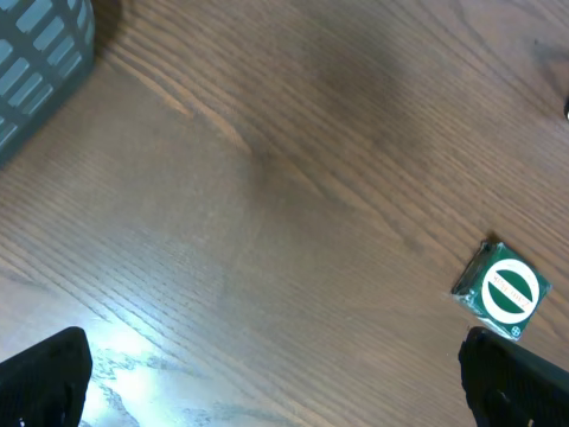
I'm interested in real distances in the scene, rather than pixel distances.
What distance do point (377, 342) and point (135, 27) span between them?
1.149 ft

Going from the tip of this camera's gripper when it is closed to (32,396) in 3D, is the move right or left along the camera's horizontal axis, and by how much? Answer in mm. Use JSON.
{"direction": "left", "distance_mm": 45}

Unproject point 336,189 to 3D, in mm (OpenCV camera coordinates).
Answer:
(46, -22, 351)

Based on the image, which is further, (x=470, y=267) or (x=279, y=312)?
(x=470, y=267)

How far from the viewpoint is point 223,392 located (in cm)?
31.8

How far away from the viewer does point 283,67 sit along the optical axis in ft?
1.156

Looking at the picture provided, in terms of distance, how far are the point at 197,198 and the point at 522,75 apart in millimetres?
347

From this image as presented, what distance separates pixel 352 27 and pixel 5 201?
341 millimetres

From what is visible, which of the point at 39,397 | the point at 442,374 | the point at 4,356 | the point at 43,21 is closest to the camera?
the point at 39,397

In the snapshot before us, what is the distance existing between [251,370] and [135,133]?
224mm

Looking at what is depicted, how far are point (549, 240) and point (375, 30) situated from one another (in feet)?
0.877

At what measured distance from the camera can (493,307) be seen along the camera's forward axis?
0.346m

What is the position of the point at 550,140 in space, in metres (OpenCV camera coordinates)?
(0.269, -0.074, 0.395)

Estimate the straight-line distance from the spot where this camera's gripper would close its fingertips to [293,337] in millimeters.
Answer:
249

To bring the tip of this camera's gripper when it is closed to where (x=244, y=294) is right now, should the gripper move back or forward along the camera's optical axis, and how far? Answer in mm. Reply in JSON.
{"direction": "forward", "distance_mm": 233}

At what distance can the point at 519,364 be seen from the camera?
75 millimetres

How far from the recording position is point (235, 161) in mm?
337

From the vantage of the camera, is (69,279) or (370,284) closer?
(69,279)

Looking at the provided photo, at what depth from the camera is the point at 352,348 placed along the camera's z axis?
1.117ft

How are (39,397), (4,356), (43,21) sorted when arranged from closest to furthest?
(39,397) < (43,21) < (4,356)

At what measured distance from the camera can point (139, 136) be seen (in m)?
0.324

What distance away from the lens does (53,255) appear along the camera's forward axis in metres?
0.304

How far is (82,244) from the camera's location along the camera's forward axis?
30.9 cm

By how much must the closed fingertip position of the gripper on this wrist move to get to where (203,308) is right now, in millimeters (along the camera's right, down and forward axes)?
(-64, 46, 226)

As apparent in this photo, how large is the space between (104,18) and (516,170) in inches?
16.12

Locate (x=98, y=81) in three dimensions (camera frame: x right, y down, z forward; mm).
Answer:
(-159, -113, 322)

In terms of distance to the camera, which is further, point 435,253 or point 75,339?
point 435,253
